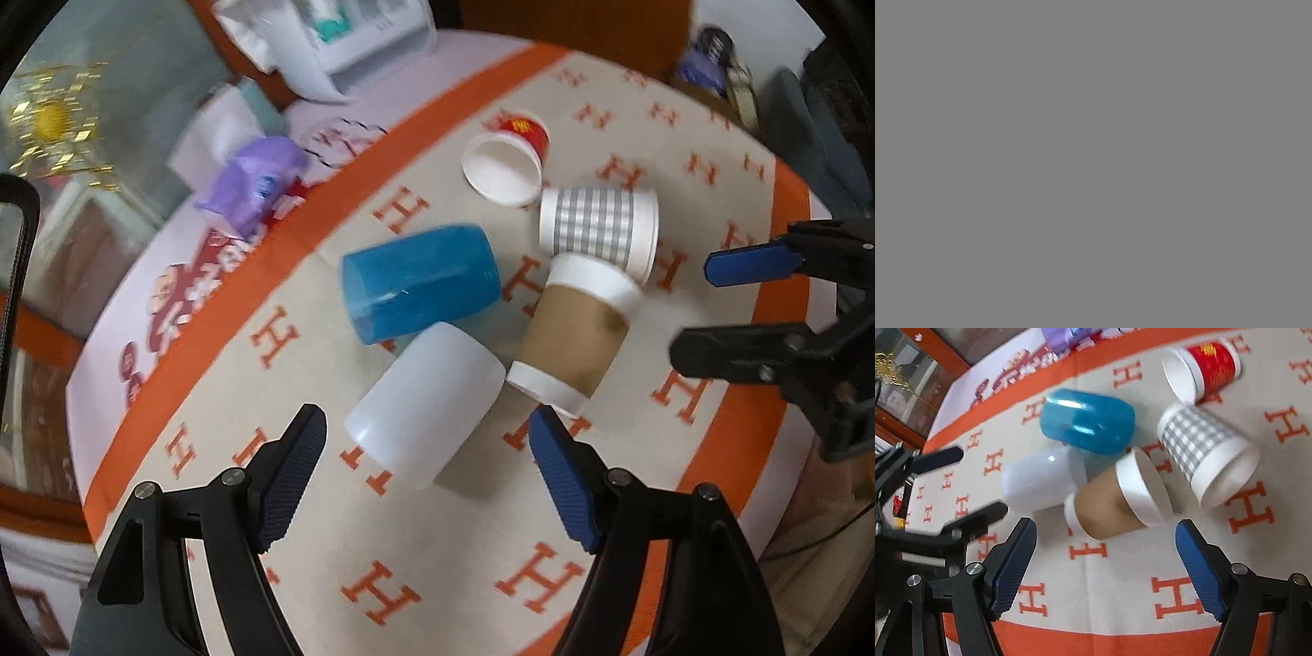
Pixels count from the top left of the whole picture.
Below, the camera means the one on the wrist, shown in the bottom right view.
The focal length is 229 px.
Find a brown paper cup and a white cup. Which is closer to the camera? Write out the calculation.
Brown paper cup: pixel (1118, 498), depth ≈ 18.5 cm
White cup: pixel (1043, 478), depth ≈ 24.4 cm
Compare the depths: 18.5 < 24.4
Closer to the camera: brown paper cup
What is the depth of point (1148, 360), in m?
0.332
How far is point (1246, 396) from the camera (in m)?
0.240
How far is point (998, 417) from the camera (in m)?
0.443
